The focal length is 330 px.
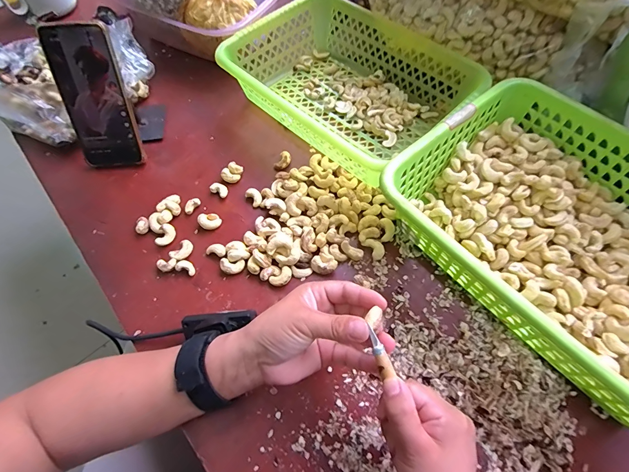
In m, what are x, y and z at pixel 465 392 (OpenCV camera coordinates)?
(0.141, 0.147, 0.304)

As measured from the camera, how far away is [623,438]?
11.68 inches

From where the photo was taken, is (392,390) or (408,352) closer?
(392,390)

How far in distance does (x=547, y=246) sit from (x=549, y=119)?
0.161m

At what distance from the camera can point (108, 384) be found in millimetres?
269

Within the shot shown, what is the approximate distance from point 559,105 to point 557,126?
2.4cm

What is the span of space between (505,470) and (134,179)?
526 millimetres

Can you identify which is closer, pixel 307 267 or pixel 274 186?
pixel 307 267

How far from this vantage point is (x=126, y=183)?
44.2 cm

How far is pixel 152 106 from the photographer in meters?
0.520

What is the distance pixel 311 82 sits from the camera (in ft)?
1.762

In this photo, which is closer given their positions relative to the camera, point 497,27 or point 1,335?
point 497,27

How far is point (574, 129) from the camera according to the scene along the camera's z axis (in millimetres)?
387

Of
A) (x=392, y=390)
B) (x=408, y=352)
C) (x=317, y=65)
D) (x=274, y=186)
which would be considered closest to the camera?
(x=392, y=390)

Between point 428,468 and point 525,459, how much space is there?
13.8 centimetres

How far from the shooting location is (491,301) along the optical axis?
13.06 inches

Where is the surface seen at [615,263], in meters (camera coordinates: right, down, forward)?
(0.332, 0.030, 0.359)

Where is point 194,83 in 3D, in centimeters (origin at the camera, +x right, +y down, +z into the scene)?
(-20.9, -26.6, 56.6)

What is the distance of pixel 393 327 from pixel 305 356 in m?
0.114

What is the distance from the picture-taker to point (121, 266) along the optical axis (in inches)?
15.16

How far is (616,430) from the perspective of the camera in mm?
298

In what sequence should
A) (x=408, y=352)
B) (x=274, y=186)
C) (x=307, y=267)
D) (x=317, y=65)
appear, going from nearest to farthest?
(x=408, y=352) < (x=307, y=267) < (x=274, y=186) < (x=317, y=65)

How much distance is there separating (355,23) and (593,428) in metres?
0.599
